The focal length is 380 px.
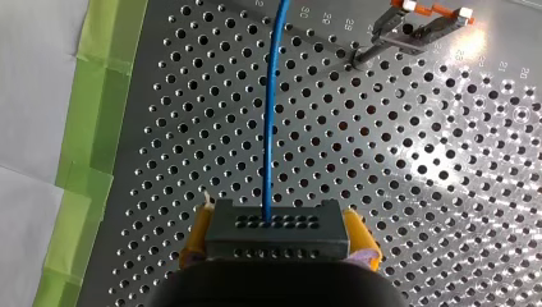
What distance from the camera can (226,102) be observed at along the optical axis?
0.347 m

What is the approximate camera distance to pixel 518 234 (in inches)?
14.14

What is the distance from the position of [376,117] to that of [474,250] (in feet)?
0.513

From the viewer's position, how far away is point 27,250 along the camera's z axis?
37.2 centimetres

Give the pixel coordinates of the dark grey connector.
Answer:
(278, 242)

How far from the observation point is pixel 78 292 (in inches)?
14.75

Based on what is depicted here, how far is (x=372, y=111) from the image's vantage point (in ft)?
1.165

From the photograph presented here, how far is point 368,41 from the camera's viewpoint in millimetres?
337

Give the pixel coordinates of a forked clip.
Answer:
(419, 24)

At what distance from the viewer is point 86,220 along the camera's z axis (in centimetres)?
36.5

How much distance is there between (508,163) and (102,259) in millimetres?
387

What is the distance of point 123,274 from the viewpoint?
0.371m

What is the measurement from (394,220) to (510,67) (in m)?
0.169

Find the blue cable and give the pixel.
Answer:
(267, 120)

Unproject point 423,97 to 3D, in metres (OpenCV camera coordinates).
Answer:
(0.136, -0.060, 0.347)

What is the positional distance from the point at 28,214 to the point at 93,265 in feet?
0.256

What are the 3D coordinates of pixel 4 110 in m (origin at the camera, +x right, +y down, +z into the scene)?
(-0.246, -0.049, 0.354)
